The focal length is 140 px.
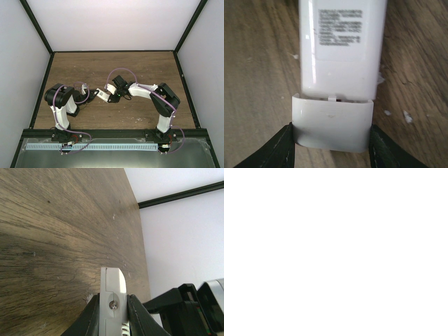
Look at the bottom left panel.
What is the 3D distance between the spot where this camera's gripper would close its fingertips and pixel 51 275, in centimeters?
5.5

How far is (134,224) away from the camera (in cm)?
55.9

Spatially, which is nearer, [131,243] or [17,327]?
[17,327]

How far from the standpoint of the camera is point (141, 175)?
0.615 meters

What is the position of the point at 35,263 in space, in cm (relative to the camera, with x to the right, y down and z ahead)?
(-5.5, 0.7, 9.7)

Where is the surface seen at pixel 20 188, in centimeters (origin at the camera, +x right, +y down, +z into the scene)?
(-6.5, -4.5, 9.4)

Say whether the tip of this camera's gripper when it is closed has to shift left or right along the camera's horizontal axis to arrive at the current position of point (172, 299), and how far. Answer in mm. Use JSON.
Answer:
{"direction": "right", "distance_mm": 75}

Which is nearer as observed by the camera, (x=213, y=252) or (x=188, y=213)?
(x=213, y=252)

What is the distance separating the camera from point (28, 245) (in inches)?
3.68

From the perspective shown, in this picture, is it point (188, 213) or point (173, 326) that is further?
point (188, 213)

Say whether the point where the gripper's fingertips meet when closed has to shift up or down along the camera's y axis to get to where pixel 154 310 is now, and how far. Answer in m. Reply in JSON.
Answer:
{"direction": "down", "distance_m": 0.041}

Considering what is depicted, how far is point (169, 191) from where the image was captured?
0.758 meters

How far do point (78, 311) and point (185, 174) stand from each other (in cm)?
76.2

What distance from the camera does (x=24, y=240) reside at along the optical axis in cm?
9.1

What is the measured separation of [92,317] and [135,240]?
18.93 inches

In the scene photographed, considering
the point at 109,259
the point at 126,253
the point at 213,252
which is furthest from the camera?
the point at 213,252

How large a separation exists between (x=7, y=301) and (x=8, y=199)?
6.2 centimetres

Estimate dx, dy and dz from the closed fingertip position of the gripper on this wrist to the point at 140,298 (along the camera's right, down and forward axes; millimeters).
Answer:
(88, 113, 350)

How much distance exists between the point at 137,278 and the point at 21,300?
39.7 cm

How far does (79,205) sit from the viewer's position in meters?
0.167

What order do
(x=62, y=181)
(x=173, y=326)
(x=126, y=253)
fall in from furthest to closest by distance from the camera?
(x=126, y=253), (x=173, y=326), (x=62, y=181)

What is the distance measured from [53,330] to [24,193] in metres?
0.103

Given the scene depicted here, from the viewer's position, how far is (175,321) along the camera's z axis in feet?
0.585

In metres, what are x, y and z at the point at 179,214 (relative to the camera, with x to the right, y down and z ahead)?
(0.378, -0.222, 0.771)

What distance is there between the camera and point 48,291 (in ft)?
0.340

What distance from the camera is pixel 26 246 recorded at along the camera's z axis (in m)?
0.092

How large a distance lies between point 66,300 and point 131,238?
0.356m
